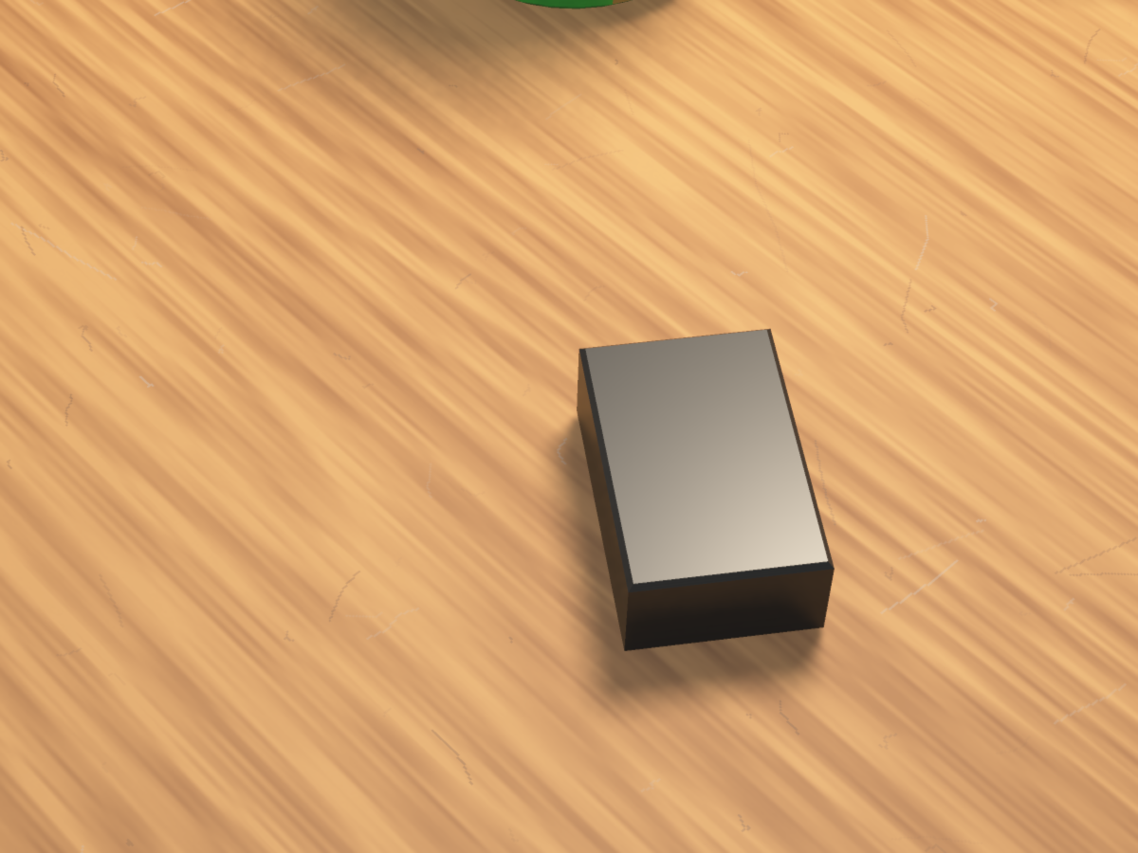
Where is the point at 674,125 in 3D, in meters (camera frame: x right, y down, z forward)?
(0.024, -0.068, 0.559)

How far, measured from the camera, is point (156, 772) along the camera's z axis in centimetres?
45.3

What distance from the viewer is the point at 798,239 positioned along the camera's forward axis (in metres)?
0.538

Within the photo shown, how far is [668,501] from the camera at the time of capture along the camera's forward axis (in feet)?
1.530

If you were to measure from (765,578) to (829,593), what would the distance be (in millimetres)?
15

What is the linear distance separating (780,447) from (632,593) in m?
0.044

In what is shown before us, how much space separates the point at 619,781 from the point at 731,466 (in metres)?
0.064

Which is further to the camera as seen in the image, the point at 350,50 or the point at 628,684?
the point at 350,50

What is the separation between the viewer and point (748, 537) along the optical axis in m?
0.461

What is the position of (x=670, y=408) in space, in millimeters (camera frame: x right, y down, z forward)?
(20, -3, 480)

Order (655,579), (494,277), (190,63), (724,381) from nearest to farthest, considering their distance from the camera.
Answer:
(655,579)
(724,381)
(494,277)
(190,63)

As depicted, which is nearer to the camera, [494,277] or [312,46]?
[494,277]

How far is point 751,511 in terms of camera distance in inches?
18.32

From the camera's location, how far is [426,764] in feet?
1.494

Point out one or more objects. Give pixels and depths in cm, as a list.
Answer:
- block (702, 490): 46.8 cm

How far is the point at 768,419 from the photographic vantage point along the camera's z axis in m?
0.479

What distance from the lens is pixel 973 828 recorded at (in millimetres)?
449

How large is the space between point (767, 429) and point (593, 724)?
6.6 cm
